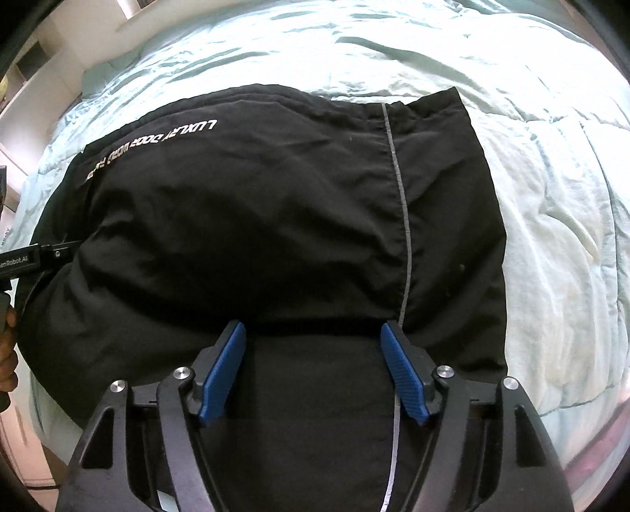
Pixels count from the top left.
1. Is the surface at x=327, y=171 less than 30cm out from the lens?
yes
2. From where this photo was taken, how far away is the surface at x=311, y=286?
roughly 11.9cm
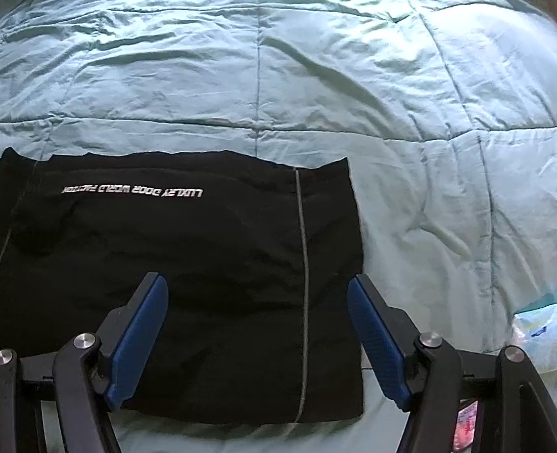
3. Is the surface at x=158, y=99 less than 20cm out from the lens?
no
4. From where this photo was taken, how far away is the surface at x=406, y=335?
roughly 8.5cm
